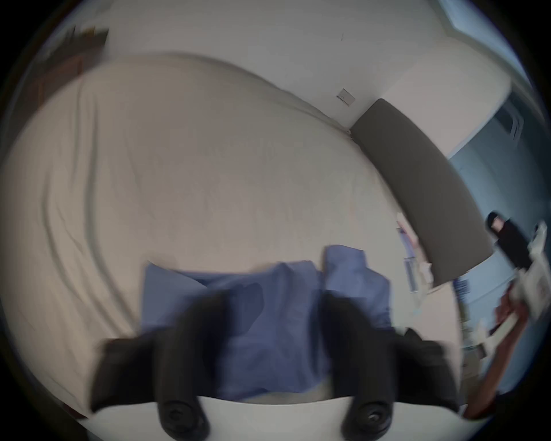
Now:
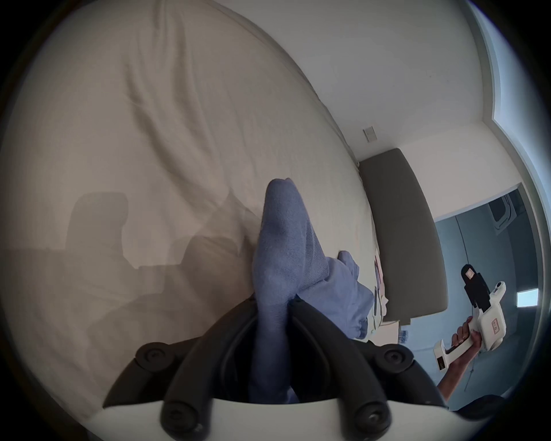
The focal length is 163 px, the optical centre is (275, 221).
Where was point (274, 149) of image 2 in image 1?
[184, 179]
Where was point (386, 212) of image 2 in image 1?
[396, 168]
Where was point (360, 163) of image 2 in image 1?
[351, 130]
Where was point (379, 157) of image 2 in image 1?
[367, 115]
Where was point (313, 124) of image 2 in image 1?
[260, 119]
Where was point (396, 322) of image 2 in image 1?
[446, 284]
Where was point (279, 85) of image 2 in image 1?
[205, 102]
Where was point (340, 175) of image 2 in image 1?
[313, 155]
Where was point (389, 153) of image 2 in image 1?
[375, 106]
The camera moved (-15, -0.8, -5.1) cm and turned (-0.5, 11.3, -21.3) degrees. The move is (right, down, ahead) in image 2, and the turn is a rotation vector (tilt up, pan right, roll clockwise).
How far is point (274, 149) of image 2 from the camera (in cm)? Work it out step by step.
In image 1: (184, 179)
Lens distortion: too large to triangulate
Estimated depth: about 24.8 cm
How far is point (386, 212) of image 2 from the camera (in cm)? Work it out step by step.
In image 1: (396, 168)
Lens distortion: too large to triangulate
Estimated depth: about 114.5 cm
